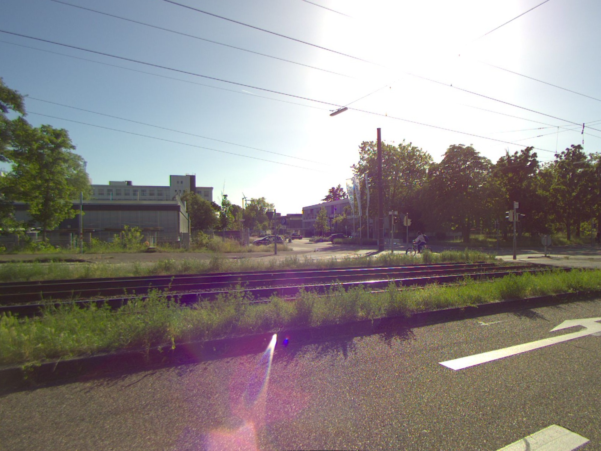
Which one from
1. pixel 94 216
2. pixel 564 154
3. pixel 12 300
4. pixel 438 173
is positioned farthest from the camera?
pixel 564 154

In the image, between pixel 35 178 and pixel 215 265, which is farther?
pixel 35 178

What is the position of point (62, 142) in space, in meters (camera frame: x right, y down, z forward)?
(-14.43, -4.86, 23.62)

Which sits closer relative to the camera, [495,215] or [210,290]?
[210,290]

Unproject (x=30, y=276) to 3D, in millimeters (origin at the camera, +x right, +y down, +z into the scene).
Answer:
(-7077, 1299, 10235)

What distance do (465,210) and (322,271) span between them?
36831mm

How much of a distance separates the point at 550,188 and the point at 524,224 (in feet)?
29.1

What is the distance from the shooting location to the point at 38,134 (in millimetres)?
22051

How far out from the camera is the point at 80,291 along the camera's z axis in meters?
8.62

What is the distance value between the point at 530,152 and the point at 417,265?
3914 cm

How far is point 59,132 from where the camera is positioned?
24966 mm

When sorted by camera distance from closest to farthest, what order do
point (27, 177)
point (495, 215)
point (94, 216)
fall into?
point (27, 177)
point (495, 215)
point (94, 216)

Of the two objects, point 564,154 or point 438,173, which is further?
point 564,154

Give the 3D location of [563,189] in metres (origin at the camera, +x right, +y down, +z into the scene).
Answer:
(36.24, -4.79, 48.73)

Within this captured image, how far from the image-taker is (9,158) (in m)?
24.5

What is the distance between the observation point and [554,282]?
27.0ft

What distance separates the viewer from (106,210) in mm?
43380

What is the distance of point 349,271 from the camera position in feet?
44.5

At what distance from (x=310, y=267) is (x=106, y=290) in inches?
277

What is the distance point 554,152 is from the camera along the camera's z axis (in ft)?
171

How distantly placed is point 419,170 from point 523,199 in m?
18.6

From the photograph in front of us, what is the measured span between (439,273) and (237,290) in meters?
6.69

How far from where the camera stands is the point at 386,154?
6137cm
